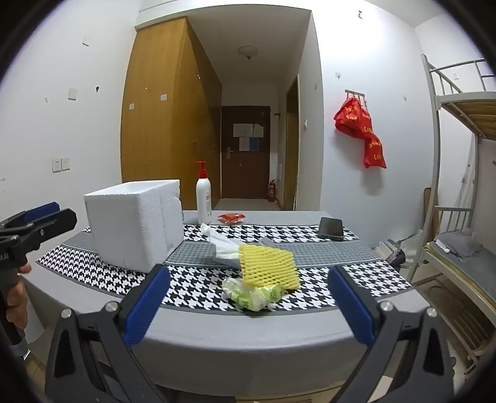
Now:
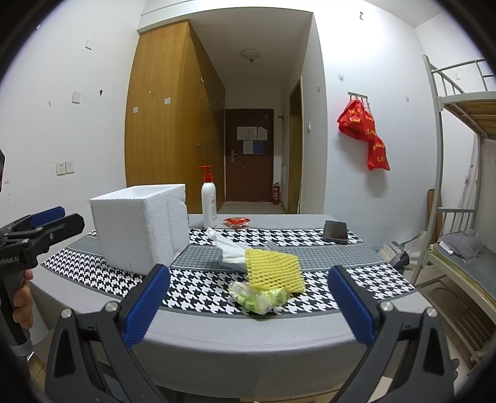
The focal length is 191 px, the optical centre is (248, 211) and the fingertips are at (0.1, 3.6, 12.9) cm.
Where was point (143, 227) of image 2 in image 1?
[137, 222]
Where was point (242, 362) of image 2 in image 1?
[236, 360]
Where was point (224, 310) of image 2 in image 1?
[218, 307]
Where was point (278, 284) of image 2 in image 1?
[272, 280]
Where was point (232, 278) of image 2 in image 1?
[226, 275]
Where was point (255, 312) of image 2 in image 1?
[248, 308]
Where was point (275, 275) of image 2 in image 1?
[269, 271]
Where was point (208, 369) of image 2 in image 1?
[202, 367]
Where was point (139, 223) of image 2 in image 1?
[133, 219]
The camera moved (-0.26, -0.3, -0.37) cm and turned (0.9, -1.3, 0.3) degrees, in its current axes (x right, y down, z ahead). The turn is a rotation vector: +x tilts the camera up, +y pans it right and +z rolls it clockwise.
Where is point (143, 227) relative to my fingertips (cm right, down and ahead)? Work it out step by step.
In image 1: (137, 222)
Lens distortion: too large to triangulate
Estimated depth ≈ 30.1 cm
Right of the camera ≈ -18.6 cm
Down from the camera ≈ 2.9 cm
Offset = (right, down, depth) - fingertips = (-18.6, 2.9, 30.1) - (0.1, 3.6, 12.9) = (-18.7, -0.7, 17.2) cm
Between the fingers? no
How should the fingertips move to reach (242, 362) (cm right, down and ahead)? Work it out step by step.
In image 1: (236, 360)
Lens distortion: too large to triangulate
Estimated depth ≈ 18.9 cm
Right of the camera ≈ -0.7 cm
Down from the camera ≈ 19.6 cm
Offset = (right, down, depth) - fingertips = (-0.7, 19.6, 18.9) - (0.1, 3.6, 12.9) = (-0.8, 16.0, 6.0) cm
Between the fingers? no
